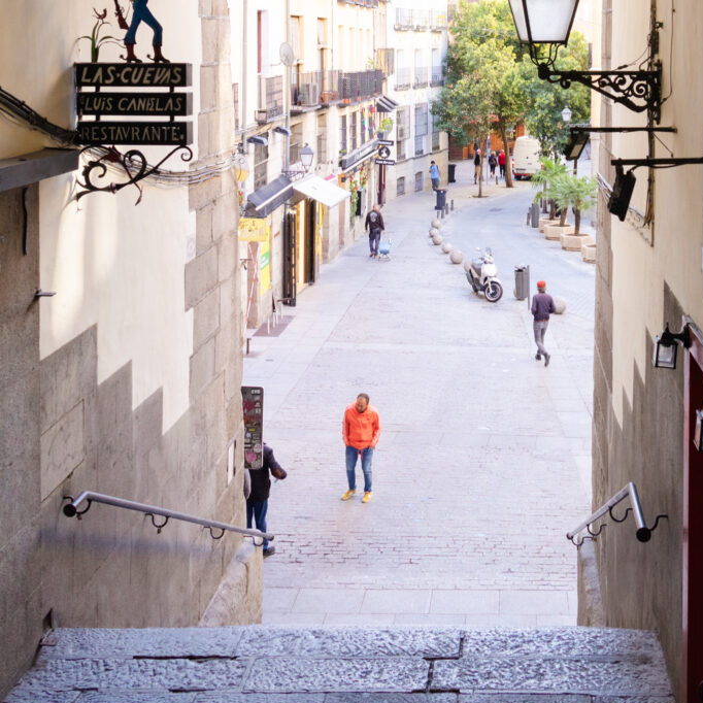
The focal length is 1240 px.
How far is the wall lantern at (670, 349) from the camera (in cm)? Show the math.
Edges: (666, 324), (666, 369)
Actual span ≈ 21.2 cm
Apparent span = 369 − 324 = 45 px
Depth = focal length × actual span ÷ apparent span = 1240 × 21.2 ÷ 45 = 584.2 cm
